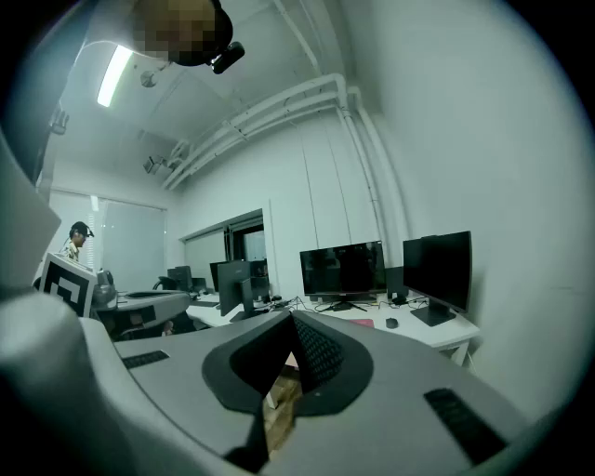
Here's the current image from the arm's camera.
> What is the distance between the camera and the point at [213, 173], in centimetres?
209.6 cm.
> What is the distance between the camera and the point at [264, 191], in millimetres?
1600 mm.
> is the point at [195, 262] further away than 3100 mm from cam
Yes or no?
No.
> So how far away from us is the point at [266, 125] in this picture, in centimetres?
147.9 cm.
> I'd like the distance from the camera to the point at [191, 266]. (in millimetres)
2409 mm.
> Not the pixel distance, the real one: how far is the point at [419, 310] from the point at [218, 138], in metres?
2.674 m.
